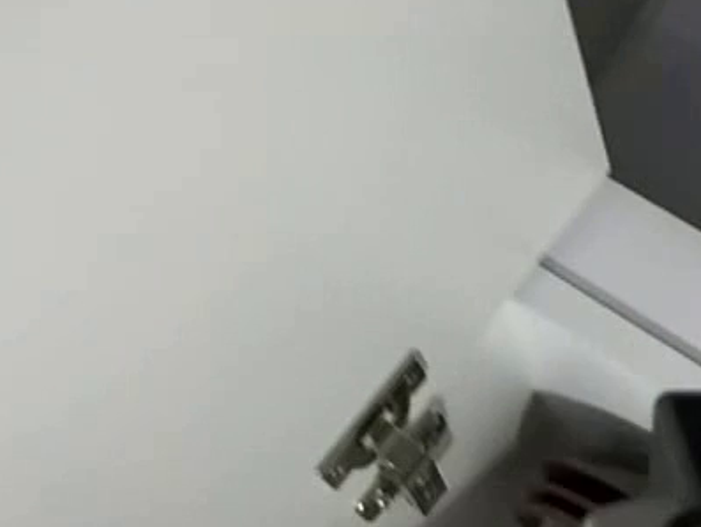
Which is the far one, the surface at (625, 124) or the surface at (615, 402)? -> surface at (625, 124)
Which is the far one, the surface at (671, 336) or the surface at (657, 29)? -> surface at (657, 29)
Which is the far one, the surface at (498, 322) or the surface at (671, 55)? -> surface at (671, 55)
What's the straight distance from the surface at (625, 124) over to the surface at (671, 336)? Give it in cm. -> 40.4
